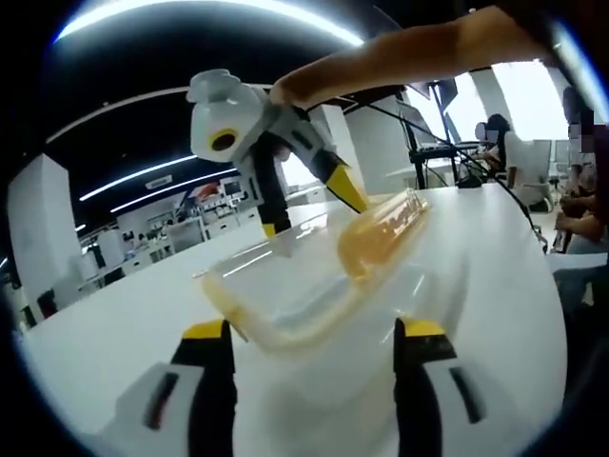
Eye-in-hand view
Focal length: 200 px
Find the depth of the spot at (316, 126).
1: 16.8 cm 2: 40.6 cm 3: 10.8 cm 4: 26.2 cm
1: 16.8 cm
Find the depth of the spot at (278, 204).
1: 37.3 cm 2: 99.0 cm 3: 22.9 cm 4: 60.7 cm
3: 22.9 cm
Find the depth of the spot at (216, 121).
1: 13.8 cm 2: 9.4 cm 3: 6.4 cm
1: 13.8 cm
Find the depth of the spot at (260, 103).
1: 8.5 cm 2: 55.2 cm 3: 29.5 cm 4: 15.8 cm
4: 15.8 cm
Find the depth of the spot at (179, 261).
1: 277.8 cm 2: 104.8 cm 3: 64.4 cm 4: 170.7 cm
3: 64.4 cm
Find the depth of the spot at (454, 207).
1: 4.8 cm 2: 35.0 cm 3: 9.3 cm 4: 18.1 cm
2: 35.0 cm
How much distance lies between the spot at (454, 207) and the spot at (260, 103), point to point?
1: 41.5 cm 2: 79.1 cm 3: 150.7 cm
1: 41.5 cm
